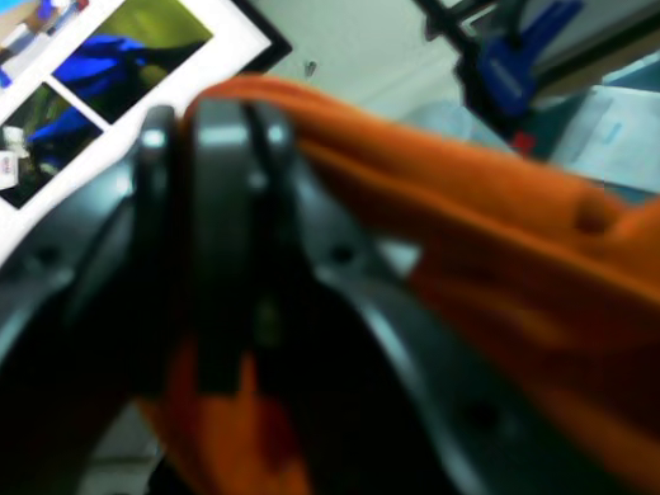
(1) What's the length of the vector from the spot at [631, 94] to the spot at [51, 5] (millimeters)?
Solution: 401 millimetres.
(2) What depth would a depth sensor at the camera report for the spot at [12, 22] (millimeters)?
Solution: 416 millimetres.
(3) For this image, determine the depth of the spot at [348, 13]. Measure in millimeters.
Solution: 897 millimetres.
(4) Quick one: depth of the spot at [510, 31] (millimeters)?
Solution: 535 millimetres.
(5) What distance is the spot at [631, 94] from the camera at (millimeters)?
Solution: 515 millimetres.
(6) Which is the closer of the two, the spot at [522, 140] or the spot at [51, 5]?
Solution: The spot at [51, 5].
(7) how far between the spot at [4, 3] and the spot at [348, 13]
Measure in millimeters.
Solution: 560 millimetres.
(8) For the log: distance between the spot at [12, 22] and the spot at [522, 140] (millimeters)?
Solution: 380 millimetres.
